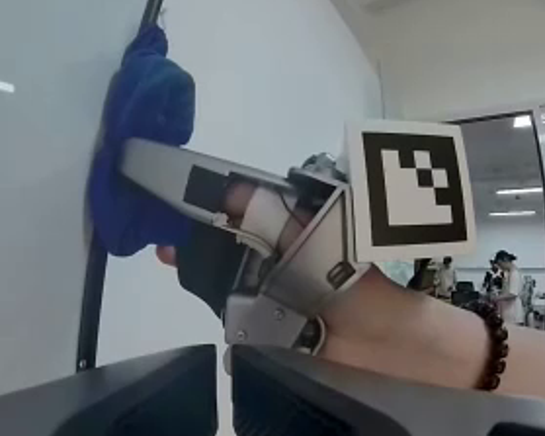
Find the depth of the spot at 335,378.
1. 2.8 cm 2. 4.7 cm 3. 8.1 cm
3
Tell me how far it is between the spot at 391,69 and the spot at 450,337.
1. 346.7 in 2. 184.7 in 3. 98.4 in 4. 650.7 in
3
